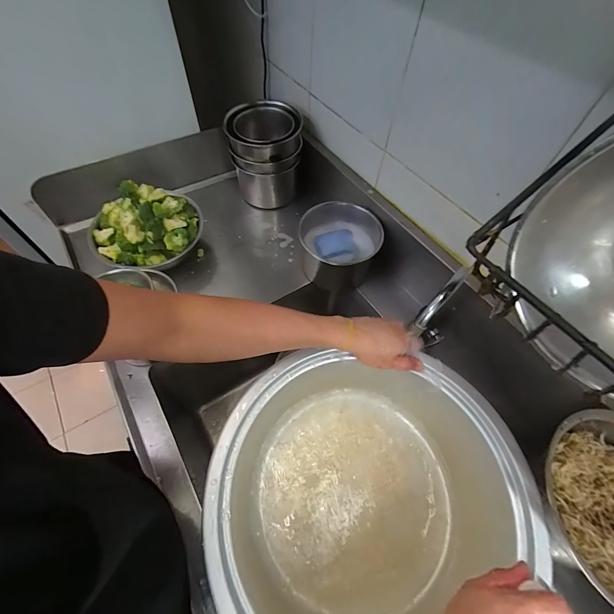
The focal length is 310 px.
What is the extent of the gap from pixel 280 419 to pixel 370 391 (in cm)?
18.5

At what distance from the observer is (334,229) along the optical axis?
2.589ft

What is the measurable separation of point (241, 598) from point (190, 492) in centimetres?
22.6

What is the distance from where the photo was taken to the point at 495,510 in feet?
1.648

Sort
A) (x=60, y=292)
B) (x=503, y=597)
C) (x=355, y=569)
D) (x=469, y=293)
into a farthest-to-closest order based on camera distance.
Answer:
1. (x=469, y=293)
2. (x=355, y=569)
3. (x=503, y=597)
4. (x=60, y=292)

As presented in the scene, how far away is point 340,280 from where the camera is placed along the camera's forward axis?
831 mm

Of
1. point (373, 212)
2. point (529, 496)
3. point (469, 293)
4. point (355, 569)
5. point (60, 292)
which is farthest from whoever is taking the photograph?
point (373, 212)

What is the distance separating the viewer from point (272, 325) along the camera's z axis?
41.7 cm

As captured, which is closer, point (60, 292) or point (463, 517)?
point (60, 292)

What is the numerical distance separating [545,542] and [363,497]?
0.820 feet

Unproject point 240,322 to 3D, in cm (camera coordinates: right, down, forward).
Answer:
(-8.4, 2.0, 39.4)

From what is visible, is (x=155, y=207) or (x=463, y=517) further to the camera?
(x=155, y=207)

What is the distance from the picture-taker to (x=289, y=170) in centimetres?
84.4

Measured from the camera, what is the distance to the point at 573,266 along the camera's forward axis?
23.7cm

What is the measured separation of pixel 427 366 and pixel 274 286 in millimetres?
432

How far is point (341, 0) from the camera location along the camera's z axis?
2.412 ft

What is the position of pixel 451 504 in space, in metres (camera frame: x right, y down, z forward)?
(0.249, 0.340, 0.534)

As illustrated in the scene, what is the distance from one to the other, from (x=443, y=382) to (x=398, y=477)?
0.655 feet

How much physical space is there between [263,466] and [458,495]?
34.1 cm

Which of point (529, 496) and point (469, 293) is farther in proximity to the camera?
point (469, 293)

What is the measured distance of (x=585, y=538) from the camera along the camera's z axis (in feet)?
1.325

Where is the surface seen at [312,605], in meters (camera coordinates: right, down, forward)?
(0.008, 0.438, 0.455)

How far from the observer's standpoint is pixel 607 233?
0.744ft
